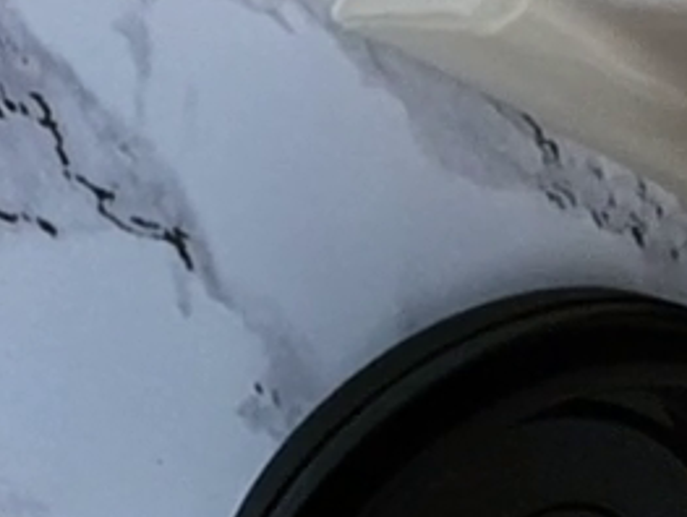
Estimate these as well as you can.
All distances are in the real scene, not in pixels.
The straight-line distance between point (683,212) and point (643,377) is 30 mm.
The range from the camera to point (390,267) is 114 mm.
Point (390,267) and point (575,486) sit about 37 mm from each other.
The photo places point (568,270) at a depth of 119 mm.
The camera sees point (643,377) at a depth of 101 mm.
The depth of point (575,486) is 112 mm.
